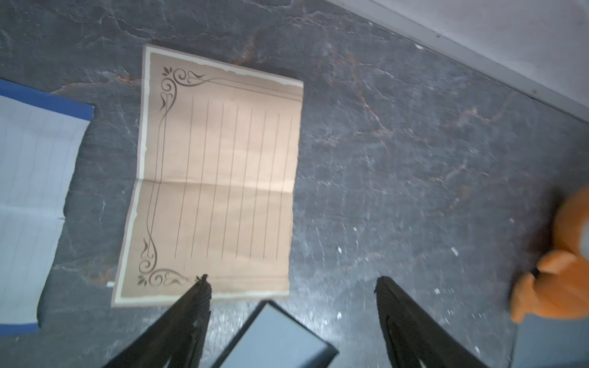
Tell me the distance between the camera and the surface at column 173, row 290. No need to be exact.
17 centimeters.
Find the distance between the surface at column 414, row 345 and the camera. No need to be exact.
7 centimeters.
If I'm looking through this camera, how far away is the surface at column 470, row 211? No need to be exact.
26 centimeters.
